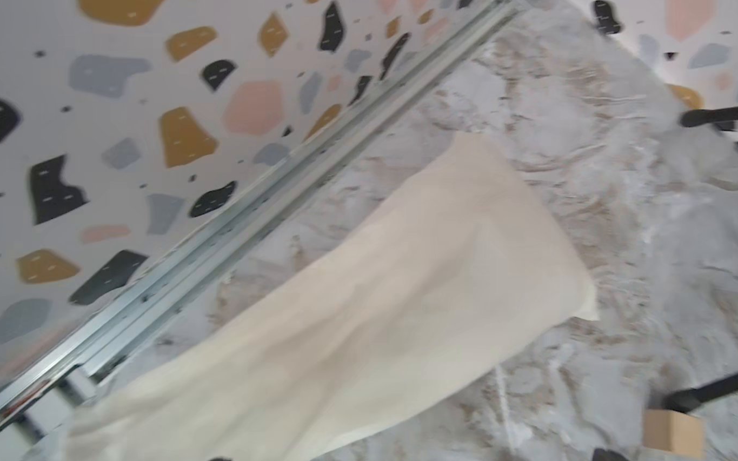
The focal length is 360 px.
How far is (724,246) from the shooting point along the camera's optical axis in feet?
1.131

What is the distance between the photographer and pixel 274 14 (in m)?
0.294

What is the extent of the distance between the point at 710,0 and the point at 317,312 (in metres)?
0.495

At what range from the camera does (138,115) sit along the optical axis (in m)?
0.264

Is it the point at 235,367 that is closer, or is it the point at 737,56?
the point at 235,367

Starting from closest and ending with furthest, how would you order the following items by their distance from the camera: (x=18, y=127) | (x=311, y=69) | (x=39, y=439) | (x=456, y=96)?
(x=18, y=127), (x=39, y=439), (x=311, y=69), (x=456, y=96)

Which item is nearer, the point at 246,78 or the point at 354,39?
the point at 246,78

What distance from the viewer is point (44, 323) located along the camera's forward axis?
306 millimetres

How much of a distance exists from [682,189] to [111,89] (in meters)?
0.514

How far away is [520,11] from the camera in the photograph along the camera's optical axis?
1.497ft

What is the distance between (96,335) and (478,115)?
389 millimetres

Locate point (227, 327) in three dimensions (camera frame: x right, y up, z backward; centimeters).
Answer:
(-10.6, -7.1, -29.1)

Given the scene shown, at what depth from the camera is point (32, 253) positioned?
0.266 meters

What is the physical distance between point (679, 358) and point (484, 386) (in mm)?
195

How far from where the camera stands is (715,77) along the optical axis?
39.2cm

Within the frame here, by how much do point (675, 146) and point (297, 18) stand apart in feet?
1.390

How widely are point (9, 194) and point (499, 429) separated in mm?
349

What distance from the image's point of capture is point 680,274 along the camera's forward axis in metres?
0.329

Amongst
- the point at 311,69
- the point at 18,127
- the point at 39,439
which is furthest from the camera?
the point at 311,69

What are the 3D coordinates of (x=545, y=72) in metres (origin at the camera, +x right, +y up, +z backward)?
(0.208, 0.171, -0.418)

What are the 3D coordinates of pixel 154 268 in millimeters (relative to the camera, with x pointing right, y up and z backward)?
(-183, -33, -341)

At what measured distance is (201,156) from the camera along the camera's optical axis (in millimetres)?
324

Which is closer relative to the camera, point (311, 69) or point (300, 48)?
point (300, 48)
